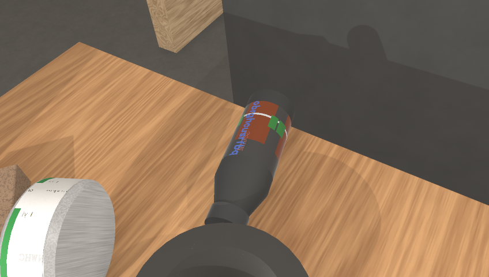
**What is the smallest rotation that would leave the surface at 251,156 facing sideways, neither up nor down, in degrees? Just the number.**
75

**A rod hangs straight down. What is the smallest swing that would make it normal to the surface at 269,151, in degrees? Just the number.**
45

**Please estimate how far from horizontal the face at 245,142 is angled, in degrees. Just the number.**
7

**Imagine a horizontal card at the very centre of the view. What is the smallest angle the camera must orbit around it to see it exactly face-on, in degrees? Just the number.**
41

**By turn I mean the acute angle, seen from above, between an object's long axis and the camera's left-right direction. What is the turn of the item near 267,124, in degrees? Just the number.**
72

